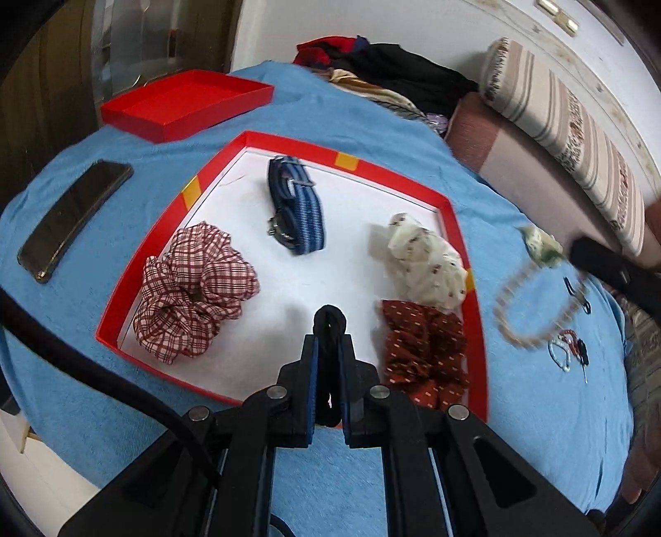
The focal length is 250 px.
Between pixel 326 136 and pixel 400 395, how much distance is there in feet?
1.12

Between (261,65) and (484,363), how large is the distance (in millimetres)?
666

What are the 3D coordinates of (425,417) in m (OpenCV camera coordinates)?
(0.032, 0.046, 0.069)

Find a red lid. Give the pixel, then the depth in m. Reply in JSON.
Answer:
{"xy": [186, 103], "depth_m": 0.310}

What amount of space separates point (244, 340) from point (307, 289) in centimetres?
5.8

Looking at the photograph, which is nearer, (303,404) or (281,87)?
(303,404)

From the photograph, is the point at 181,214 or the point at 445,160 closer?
the point at 181,214

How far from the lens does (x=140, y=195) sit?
0.19 m

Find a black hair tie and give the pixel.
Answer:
(329, 322)

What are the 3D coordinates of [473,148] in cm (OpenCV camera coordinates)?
(34.3, -30.4, 47.4)

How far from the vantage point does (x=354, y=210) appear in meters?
0.25

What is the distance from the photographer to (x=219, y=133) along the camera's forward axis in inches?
10.67

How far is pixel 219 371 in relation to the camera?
0.434 feet

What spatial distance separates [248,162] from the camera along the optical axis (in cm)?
24.7

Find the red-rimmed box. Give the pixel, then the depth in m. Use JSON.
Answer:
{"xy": [289, 143], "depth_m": 0.257}

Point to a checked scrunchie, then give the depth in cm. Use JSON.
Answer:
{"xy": [194, 289], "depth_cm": 13.1}

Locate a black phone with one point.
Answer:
(74, 215)

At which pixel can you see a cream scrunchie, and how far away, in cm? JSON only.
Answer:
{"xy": [426, 260], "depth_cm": 17.1}

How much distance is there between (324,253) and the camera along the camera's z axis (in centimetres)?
20.4

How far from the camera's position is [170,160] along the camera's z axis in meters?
0.22

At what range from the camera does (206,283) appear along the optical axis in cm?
13.1

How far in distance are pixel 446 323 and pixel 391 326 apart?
0.04m

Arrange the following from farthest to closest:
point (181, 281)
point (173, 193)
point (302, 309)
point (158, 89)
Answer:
1. point (158, 89)
2. point (173, 193)
3. point (302, 309)
4. point (181, 281)
